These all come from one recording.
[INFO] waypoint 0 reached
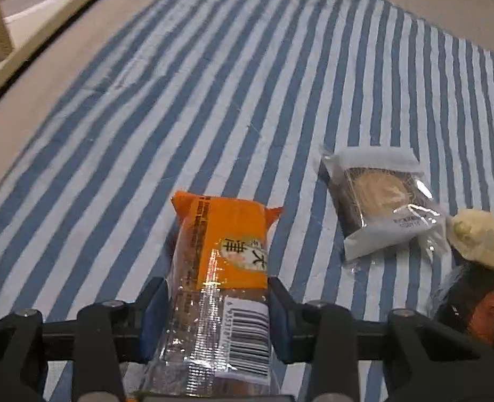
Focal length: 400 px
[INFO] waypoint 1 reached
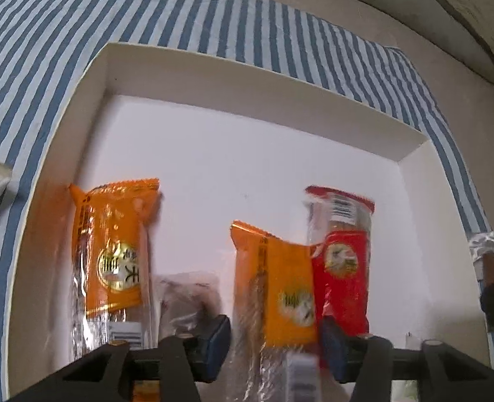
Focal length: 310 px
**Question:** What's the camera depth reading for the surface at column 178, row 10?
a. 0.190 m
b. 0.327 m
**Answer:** b.

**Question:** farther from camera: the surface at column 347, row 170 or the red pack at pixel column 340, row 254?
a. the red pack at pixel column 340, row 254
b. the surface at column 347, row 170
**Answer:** b.

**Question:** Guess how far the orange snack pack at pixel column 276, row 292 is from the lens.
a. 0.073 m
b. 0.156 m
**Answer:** b.

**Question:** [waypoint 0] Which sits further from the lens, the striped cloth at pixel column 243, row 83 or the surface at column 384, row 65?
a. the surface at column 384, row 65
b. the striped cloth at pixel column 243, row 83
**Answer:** a.

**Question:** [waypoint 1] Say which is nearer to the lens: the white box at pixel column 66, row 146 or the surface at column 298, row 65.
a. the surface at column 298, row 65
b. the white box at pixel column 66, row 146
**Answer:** b.

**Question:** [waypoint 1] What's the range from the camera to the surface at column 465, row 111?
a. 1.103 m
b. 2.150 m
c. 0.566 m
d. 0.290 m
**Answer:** c.

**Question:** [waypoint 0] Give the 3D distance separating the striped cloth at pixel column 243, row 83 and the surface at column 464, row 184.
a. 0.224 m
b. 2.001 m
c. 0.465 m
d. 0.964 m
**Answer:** a.

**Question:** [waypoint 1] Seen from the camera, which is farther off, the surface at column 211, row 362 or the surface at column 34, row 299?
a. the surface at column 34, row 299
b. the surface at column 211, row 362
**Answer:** a.

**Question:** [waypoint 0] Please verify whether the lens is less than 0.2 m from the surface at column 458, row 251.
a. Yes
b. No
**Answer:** b.

